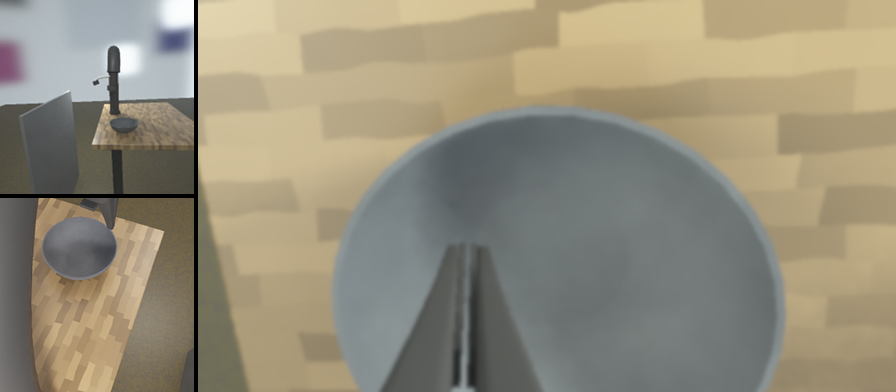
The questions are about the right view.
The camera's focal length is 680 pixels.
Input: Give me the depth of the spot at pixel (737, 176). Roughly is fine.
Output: 29 cm
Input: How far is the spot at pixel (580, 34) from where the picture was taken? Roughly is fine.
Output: 27 cm
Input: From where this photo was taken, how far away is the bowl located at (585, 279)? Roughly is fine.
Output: 31 cm
